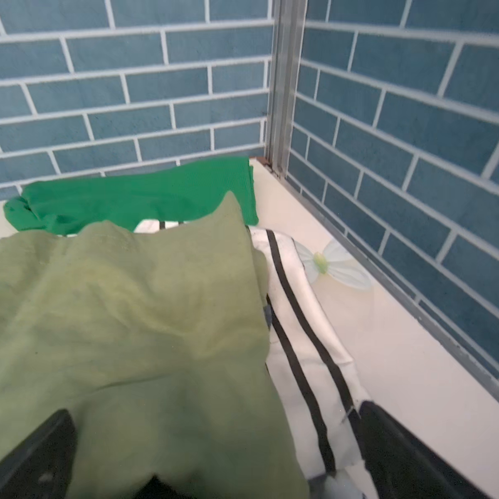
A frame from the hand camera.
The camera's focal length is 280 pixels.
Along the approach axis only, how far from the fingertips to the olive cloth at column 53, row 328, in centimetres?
5
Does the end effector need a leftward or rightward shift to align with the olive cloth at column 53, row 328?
left
